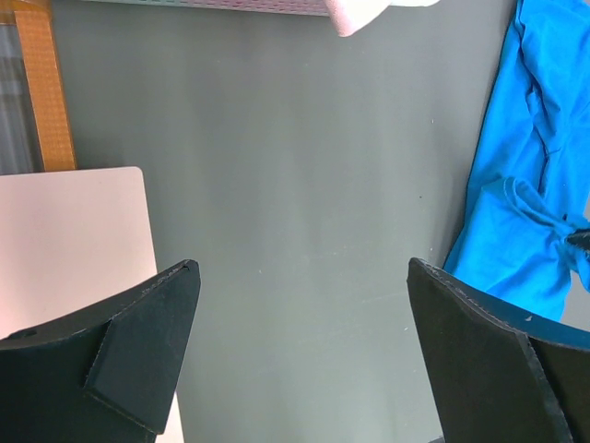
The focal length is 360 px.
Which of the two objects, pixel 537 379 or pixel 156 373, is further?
pixel 156 373

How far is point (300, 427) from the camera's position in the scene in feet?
1.183

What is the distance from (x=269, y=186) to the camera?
1.113ft

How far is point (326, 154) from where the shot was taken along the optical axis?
0.357 metres

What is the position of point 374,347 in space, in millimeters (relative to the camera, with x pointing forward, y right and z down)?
(386, 81, 135)

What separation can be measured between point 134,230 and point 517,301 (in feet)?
1.343

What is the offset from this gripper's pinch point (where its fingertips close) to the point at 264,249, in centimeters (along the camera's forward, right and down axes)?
(19.1, -3.4, 0.7)

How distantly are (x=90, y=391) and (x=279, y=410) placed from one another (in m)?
0.316

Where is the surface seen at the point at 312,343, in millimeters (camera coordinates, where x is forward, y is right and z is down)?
(361, 13, 122)

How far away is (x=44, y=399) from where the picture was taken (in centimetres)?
6.3

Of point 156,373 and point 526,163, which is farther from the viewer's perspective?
point 526,163

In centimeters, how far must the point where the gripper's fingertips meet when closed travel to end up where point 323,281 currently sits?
21.8

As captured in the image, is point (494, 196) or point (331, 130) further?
point (494, 196)

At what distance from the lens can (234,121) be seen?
325mm

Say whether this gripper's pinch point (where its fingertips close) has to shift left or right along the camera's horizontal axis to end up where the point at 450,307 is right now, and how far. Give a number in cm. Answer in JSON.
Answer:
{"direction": "right", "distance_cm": 4.3}

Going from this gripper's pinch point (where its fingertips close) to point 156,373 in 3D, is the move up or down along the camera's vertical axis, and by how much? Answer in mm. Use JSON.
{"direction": "down", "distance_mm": 26}

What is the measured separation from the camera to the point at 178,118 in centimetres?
30.9

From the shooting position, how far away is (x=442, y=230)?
1.346 ft

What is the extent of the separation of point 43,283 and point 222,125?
18.5 centimetres

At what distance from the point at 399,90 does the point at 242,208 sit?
8.27 inches

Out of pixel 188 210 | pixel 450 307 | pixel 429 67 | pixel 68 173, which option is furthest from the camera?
pixel 429 67

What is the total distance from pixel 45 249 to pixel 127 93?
0.138 meters

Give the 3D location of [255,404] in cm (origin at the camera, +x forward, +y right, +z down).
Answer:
(34.4, -4.2, 17.5)

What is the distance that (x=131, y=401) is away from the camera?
0.302ft

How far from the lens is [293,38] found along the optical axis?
34.1 centimetres

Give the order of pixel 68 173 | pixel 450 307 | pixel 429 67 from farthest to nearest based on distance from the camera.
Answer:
pixel 429 67 > pixel 68 173 > pixel 450 307

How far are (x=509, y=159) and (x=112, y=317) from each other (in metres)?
0.453
